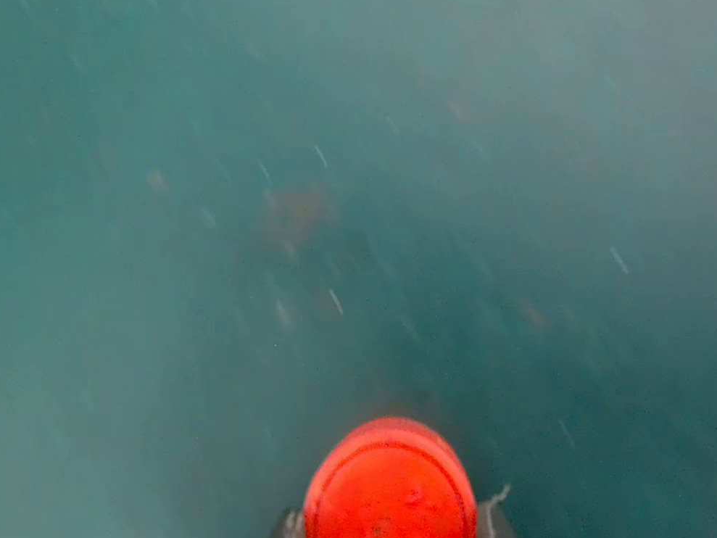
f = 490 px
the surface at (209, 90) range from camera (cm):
12.5
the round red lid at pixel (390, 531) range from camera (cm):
8.4
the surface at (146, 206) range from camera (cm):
12.0
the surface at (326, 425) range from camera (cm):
10.6
